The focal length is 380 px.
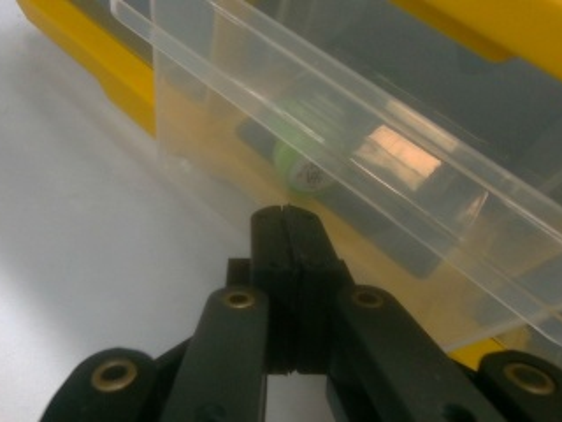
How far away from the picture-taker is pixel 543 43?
7.9 centimetres

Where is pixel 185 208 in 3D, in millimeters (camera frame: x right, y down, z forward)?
(-43, -1, 167)

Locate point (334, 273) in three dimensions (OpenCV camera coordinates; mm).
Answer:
(10, 12, 77)

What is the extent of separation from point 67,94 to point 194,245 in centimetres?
10.7

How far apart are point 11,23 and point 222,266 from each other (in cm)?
18.9

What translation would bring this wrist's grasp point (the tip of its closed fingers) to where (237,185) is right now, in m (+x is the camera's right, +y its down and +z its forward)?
(-0.018, -0.018, 0.052)

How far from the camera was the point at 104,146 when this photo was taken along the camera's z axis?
6.85 inches

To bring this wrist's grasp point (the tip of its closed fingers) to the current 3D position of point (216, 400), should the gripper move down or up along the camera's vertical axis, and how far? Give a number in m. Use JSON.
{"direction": "down", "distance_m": 0.017}

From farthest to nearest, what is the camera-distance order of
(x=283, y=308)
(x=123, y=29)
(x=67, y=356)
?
1. (x=123, y=29)
2. (x=67, y=356)
3. (x=283, y=308)

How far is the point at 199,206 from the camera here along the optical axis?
0.17m

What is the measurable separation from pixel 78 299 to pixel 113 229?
3.2 centimetres

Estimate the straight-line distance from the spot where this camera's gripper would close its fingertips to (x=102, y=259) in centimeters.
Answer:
7.8

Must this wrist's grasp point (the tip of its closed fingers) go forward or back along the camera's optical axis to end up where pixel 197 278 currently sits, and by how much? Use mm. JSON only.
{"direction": "forward", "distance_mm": 39}

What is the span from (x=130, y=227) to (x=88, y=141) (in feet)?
0.17

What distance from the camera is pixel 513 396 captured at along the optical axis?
0.06 meters

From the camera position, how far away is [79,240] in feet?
0.48

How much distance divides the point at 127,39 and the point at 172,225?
0.09 meters

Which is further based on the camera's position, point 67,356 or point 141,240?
point 141,240

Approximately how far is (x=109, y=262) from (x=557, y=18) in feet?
0.49

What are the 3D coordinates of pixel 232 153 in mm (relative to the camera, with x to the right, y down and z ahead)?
(-20, -23, 154)

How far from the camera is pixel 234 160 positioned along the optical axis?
156 mm

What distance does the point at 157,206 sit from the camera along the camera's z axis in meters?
0.16

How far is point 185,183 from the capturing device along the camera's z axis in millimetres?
174

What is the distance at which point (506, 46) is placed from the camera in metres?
0.08

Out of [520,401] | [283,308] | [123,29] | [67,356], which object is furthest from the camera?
[123,29]

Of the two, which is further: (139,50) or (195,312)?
(139,50)

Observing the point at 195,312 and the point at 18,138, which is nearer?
the point at 195,312
